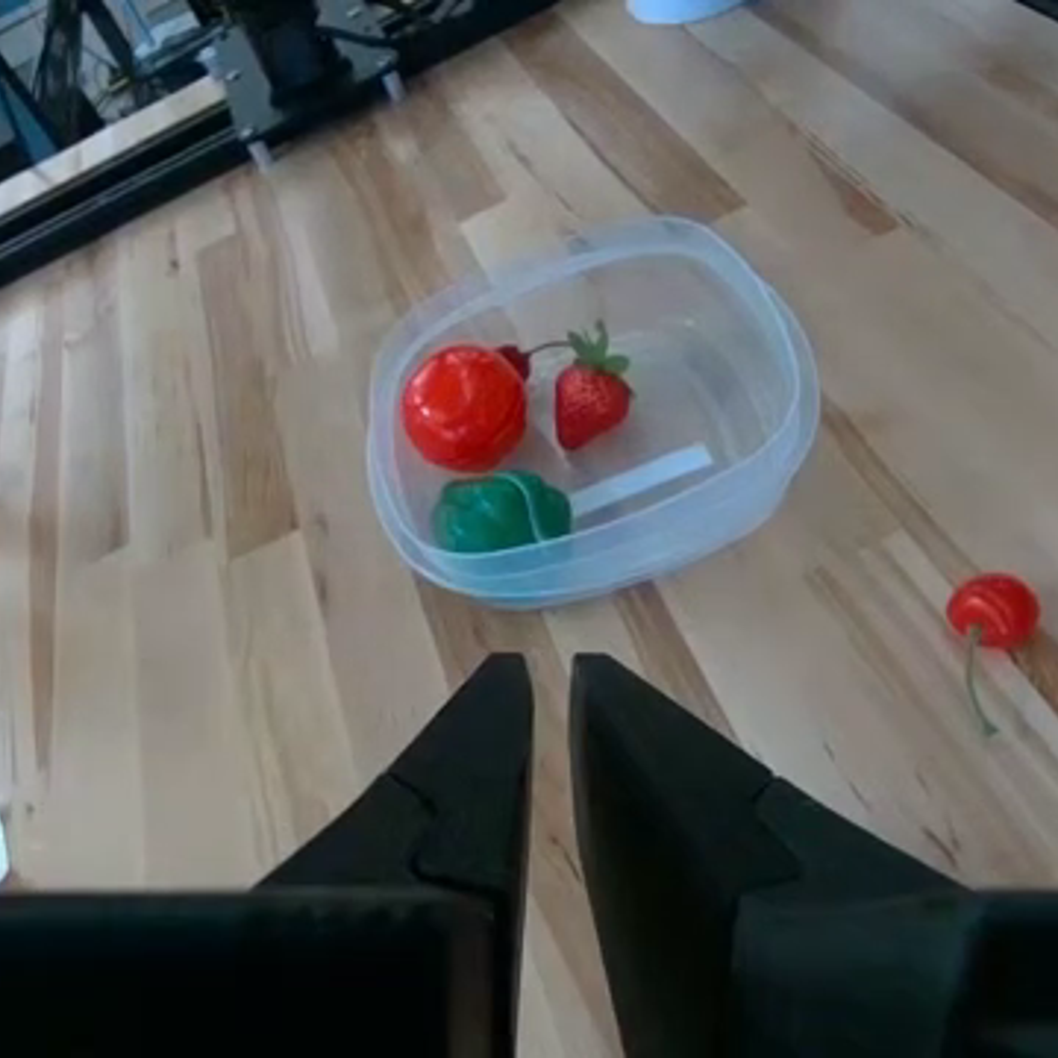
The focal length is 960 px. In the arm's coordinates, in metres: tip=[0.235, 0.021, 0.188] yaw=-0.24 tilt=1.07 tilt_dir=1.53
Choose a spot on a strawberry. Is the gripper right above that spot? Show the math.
Strawberry: at (592, 386)
Spot straight below the gripper: (774, 1054)
Offset right in the picture: about -0.025 m
Offset up in the picture: about 0.244 m
Picture right, in the arm's axes = (cos(yaw), sin(yaw)) = (cos(-0.24), sin(-0.24)) = (0.971, -0.238)
Picture up, in the arm's axes = (-sin(yaw), cos(yaw)) = (0.238, 0.971)
Move = offset right * picture right + offset up * picture up = -0.025 * (0.971, -0.238) + 0.244 * (0.238, 0.971) = (0.034, 0.243) m
Goal = tip + move = (0.235, 0.021) + (0.034, 0.243) = (0.269, 0.264) m
Distance to move = sqrt(0.034^2 + 0.243^2) = 0.245 m
Lined up (within 0.02 m)? 0.245 >= 0.02, so no
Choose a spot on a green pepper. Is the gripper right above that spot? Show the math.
Green pepper: at (501, 512)
Spot straight below the gripper: (774, 1054)
Offset right in the picture: about -0.062 m
Offset up in the picture: about 0.178 m
Picture right, in the arm's axes = (cos(yaw), sin(yaw)) = (cos(-0.24), sin(-0.24)) = (0.971, -0.238)
Picture up, in the arm's axes = (-sin(yaw), cos(yaw)) = (0.238, 0.971)
Move = offset right * picture right + offset up * picture up = -0.062 * (0.971, -0.238) + 0.178 * (0.238, 0.971) = (-0.018, 0.188) m
Goal = tip + move = (0.235, 0.021) + (-0.018, 0.188) = (0.217, 0.209) m
Distance to move = sqrt((-0.018)^2 + 0.188^2) = 0.189 m
Lined up (within 0.02 m)? 0.189 >= 0.02, so no
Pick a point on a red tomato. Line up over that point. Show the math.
Red tomato: at (465, 398)
Spot straight below the gripper: (774, 1054)
Offset right in the picture: about -0.075 m
Offset up in the picture: about 0.241 m
Picture right, in the arm's axes = (cos(yaw), sin(yaw)) = (cos(-0.24), sin(-0.24)) = (0.971, -0.238)
Picture up, in the arm's axes = (-sin(yaw), cos(yaw)) = (0.238, 0.971)
Move = offset right * picture right + offset up * picture up = -0.075 * (0.971, -0.238) + 0.241 * (0.238, 0.971) = (-0.015, 0.252) m
Goal = tip + move = (0.235, 0.021) + (-0.015, 0.252) = (0.220, 0.273) m
Distance to move = sqrt((-0.015)^2 + 0.252^2) = 0.252 m
Lined up before moving (within 0.02 m)? 0.252 >= 0.02, so no
